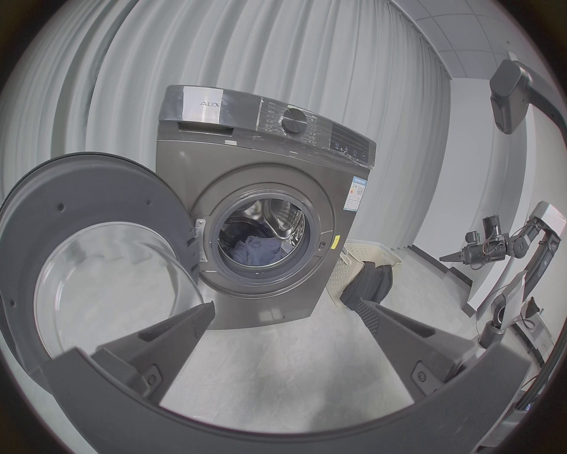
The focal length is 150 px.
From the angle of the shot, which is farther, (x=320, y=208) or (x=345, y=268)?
(x=345, y=268)

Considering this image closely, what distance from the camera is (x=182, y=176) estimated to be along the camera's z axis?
298mm

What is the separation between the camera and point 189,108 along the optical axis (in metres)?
0.234

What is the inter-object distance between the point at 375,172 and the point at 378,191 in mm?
179

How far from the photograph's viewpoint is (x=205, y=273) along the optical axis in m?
0.431

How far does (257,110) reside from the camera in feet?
0.926

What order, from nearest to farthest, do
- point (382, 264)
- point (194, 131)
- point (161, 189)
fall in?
1. point (161, 189)
2. point (194, 131)
3. point (382, 264)

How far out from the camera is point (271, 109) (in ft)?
0.958

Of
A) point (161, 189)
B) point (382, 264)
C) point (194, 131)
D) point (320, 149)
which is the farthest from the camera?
point (382, 264)

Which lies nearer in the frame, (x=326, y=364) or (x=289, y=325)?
(x=326, y=364)

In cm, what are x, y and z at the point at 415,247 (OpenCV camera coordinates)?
(208.8, 33.7, 193.6)

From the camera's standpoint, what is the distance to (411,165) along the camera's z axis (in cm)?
125.1

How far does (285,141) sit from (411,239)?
2588mm

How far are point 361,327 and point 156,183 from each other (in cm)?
104.3

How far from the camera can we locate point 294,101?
74.9 cm

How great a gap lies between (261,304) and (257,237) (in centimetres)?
28.3

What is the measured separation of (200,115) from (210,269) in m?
0.403

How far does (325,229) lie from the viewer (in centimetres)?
49.7

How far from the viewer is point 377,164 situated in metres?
1.103

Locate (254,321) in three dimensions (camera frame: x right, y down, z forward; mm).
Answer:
(-121, 419, 600)

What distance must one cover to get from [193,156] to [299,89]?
0.842 metres

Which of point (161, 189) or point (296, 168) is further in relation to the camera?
point (296, 168)

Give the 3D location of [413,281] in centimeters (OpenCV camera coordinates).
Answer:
(131.9, 56.0, 119.5)
